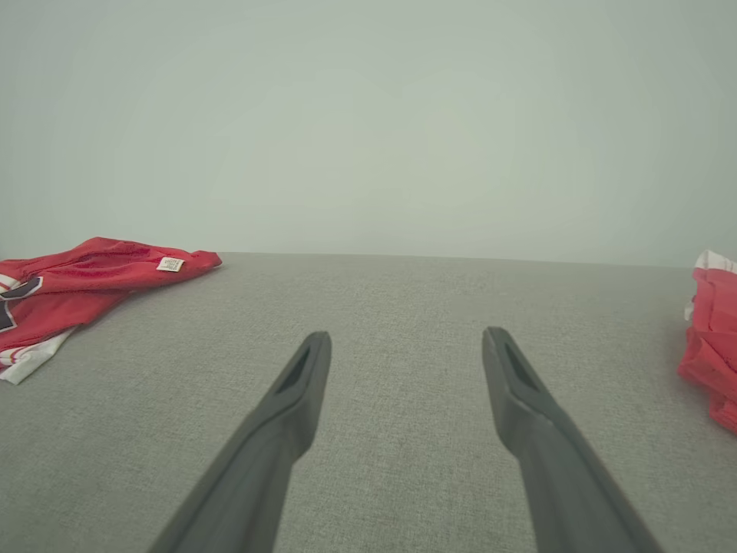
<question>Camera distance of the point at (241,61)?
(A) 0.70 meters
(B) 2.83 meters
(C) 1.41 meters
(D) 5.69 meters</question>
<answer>(A) 0.70 meters</answer>
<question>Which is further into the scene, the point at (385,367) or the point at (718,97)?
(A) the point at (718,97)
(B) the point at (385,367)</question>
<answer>(A) the point at (718,97)</answer>
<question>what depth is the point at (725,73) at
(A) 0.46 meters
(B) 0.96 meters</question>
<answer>(A) 0.46 meters</answer>
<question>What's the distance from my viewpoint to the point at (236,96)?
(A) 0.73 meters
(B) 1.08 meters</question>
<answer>(A) 0.73 meters</answer>
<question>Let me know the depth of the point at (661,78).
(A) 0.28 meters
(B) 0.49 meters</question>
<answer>(B) 0.49 meters</answer>
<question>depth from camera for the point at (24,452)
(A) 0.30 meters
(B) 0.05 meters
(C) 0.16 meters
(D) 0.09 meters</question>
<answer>(A) 0.30 meters</answer>
